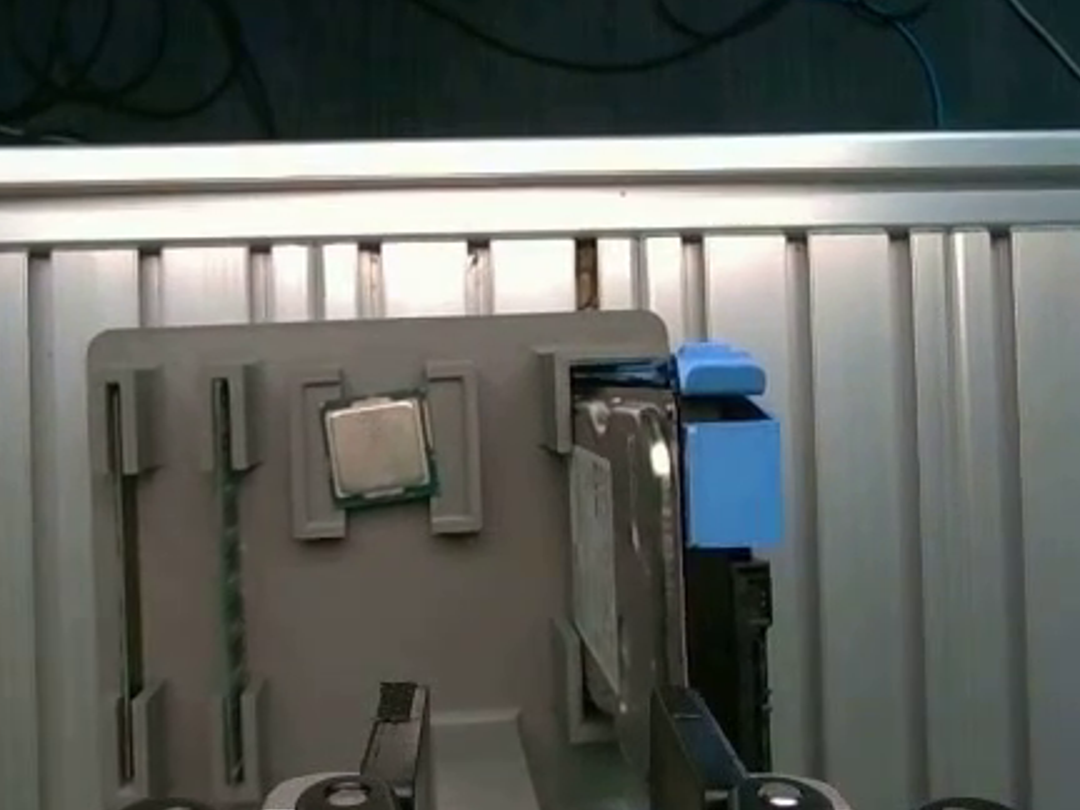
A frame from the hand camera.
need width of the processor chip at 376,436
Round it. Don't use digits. Four centimetres
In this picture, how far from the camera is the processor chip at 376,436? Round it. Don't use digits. Thirty-four centimetres
